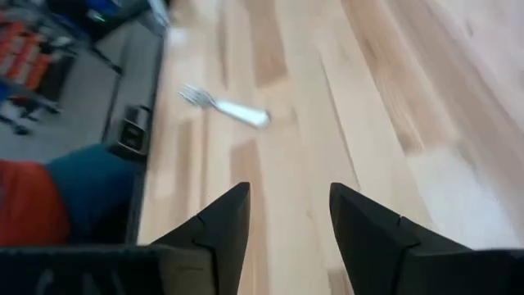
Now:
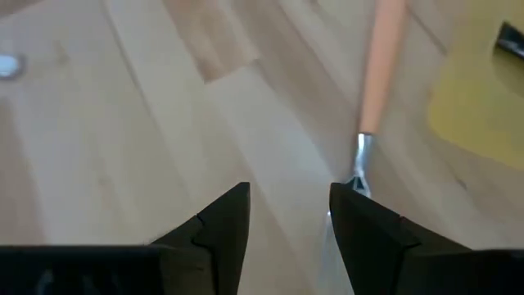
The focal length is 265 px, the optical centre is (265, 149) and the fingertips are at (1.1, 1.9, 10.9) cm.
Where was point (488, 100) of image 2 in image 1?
out of view
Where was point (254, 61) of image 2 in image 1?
[455, 144]
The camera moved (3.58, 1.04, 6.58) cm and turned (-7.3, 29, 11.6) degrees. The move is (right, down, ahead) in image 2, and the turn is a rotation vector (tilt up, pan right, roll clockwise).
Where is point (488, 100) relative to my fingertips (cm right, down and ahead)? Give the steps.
In image 1: out of view, so can't triangulate
Depth ~ 16.7 cm
Right of the camera ~ 14.3 cm
Down from the camera ~ -3.1 cm
From the fingertips = (right, down, depth) - fingertips = (14.3, -3.1, 16.7) - (1.1, 1.9, 10.9) = (13.2, -5.0, 5.8) cm
Would closing now pinch that exact spot? no
